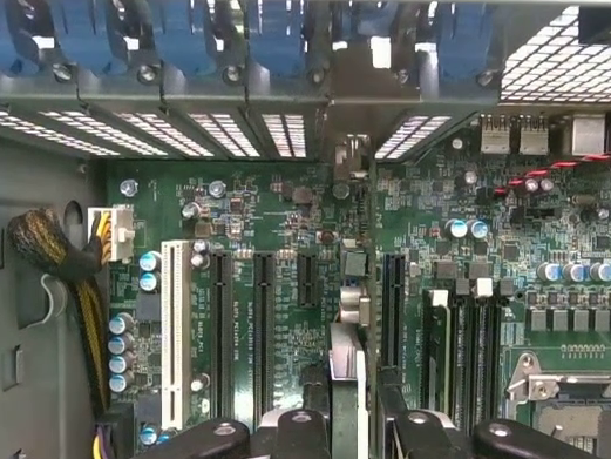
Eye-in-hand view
What is the distance between the camera and the gpu seen at (350, 403), in cm? No need to be exact.
13 centimetres.

What is the distance between the camera and the green motherboard seen at (514, 233), in cm? No need to be exact.
22 centimetres.

What is the distance between the camera and point (575, 372), in cm? No need to be exact.
22 centimetres.

